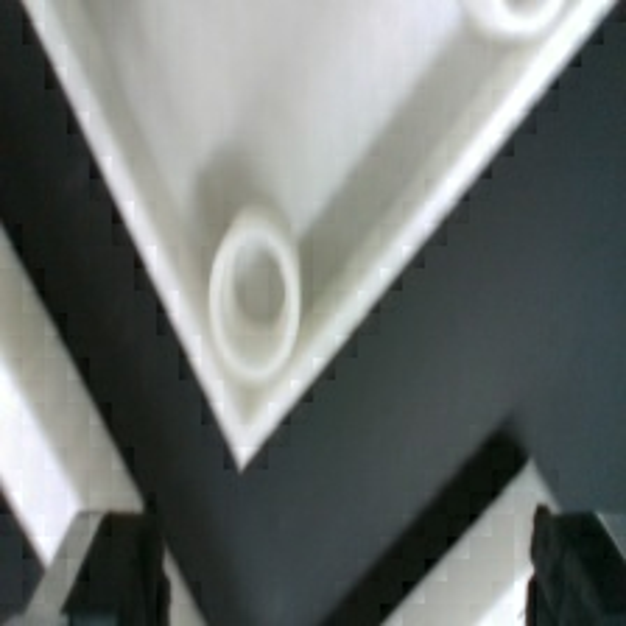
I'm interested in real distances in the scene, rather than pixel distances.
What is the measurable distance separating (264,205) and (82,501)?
94mm

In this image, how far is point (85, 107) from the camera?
5.69 inches

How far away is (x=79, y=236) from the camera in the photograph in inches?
6.99

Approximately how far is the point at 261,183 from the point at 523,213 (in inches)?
4.32

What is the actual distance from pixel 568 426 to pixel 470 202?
0.256ft

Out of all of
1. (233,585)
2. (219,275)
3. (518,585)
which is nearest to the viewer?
(219,275)

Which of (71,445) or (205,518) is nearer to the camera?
(71,445)

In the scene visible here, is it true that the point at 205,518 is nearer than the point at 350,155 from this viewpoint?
No

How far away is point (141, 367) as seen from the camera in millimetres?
188

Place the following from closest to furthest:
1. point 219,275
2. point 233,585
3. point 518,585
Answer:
point 219,275, point 518,585, point 233,585

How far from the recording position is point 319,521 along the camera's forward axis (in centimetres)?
20.4

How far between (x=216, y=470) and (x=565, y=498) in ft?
0.535

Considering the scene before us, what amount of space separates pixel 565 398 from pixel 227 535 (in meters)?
0.158

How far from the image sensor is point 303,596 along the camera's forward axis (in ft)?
0.684

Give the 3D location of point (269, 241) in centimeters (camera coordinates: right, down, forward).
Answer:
(-1.8, -1.4, 16.2)

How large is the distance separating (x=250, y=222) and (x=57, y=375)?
81mm

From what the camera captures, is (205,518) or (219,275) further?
(205,518)

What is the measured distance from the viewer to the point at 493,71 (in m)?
0.174

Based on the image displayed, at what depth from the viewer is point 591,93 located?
180mm

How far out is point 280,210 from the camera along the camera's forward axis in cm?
17.8

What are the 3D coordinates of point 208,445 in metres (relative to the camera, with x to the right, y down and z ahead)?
(-0.048, 0.034, 0.195)

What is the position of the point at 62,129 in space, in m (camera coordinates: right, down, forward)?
(-0.098, -0.039, 0.171)

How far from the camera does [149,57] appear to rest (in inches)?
6.59
